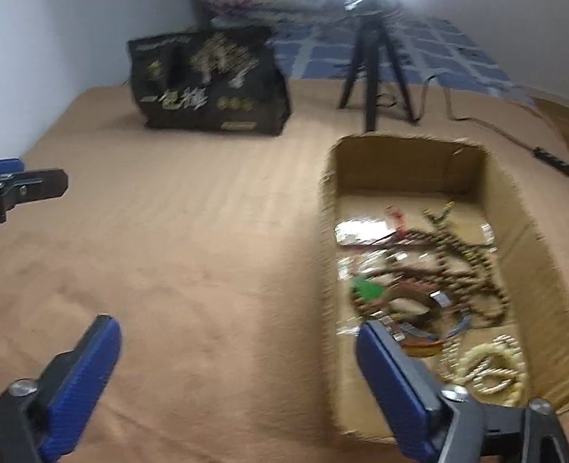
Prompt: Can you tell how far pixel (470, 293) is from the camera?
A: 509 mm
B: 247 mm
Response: B

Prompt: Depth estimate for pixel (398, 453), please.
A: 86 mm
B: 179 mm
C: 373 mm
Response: B

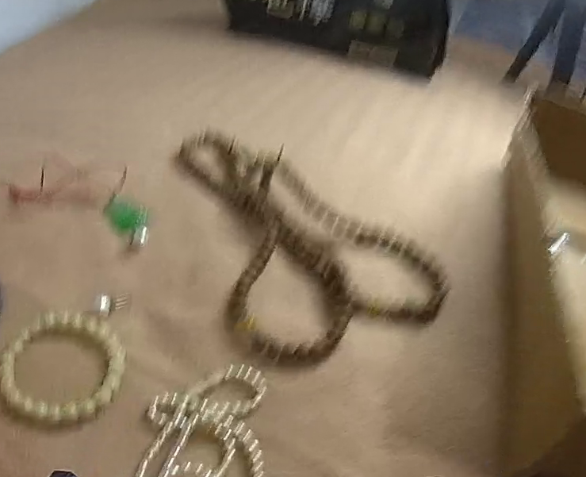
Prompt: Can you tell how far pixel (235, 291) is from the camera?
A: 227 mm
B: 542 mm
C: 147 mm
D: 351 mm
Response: A

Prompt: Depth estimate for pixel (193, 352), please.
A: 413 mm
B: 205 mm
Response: B

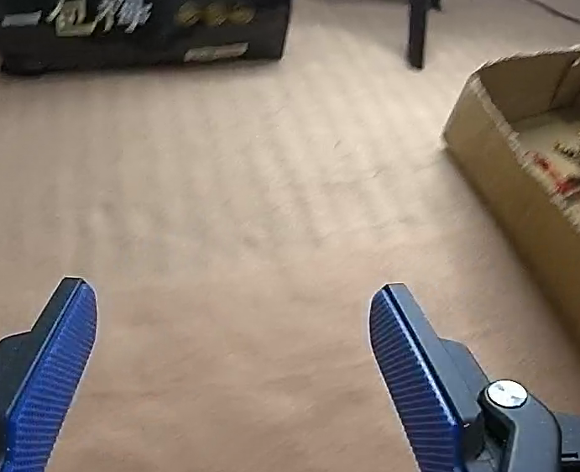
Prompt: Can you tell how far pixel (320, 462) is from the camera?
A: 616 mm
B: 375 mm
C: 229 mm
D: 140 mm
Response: C

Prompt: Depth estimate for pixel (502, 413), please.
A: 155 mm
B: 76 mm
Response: B

